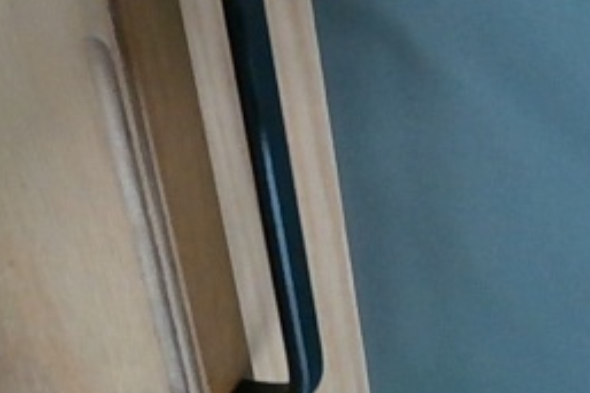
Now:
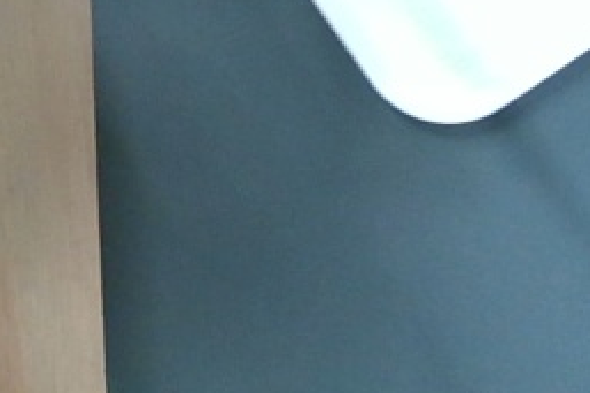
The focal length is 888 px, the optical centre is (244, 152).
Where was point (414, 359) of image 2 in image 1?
out of view
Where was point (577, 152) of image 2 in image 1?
out of view
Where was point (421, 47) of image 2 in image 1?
out of view
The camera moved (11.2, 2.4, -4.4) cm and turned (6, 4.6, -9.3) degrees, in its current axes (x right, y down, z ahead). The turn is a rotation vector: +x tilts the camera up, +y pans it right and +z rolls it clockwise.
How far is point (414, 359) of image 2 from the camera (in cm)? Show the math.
Same point in image 1: out of view, so can't triangulate
Depth: about 36.7 cm
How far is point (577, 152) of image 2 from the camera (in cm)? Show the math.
Same point in image 1: out of view, so can't triangulate
Depth: about 32.4 cm
